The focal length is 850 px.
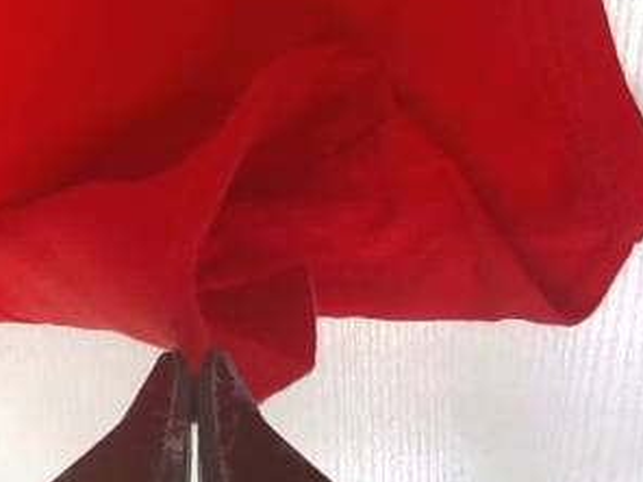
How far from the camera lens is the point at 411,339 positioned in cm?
33.3

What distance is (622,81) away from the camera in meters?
0.288

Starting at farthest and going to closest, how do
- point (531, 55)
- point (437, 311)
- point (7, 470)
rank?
point (7, 470), point (437, 311), point (531, 55)

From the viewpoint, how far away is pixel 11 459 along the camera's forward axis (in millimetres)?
386

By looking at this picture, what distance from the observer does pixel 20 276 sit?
0.328m

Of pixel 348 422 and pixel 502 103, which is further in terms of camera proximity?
pixel 348 422

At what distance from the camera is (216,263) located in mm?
309

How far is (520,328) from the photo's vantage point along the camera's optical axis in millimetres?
326

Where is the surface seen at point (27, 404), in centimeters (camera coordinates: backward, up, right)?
(-37.3, -7.5, -13.5)

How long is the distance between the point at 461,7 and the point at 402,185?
2.39 inches

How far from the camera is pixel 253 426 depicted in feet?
0.343

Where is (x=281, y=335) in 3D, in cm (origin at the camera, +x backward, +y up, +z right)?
(-31.6, -3.5, -1.6)

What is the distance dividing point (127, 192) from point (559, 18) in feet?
0.531

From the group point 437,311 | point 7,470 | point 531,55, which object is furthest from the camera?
point 7,470

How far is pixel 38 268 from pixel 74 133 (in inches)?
2.17

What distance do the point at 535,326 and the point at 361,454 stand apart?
8.9 centimetres

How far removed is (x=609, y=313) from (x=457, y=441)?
7.8cm

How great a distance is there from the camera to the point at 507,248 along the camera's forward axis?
0.999ft

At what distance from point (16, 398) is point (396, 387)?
0.567 feet

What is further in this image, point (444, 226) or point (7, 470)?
point (7, 470)

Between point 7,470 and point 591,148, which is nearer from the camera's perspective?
point 591,148

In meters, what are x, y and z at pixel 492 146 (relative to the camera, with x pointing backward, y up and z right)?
(-0.295, 0.031, 0.056)

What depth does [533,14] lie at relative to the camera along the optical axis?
28.2 cm
